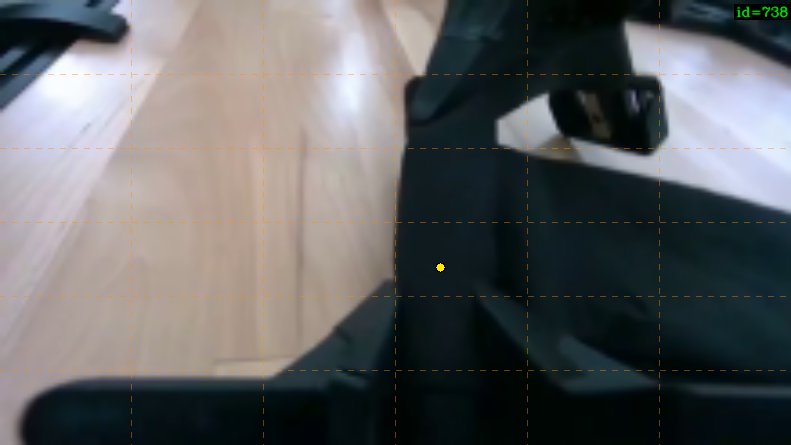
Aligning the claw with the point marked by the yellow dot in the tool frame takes 0.1 cm right and 0.8 cm up.
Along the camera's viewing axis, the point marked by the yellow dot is 10.5 cm out.
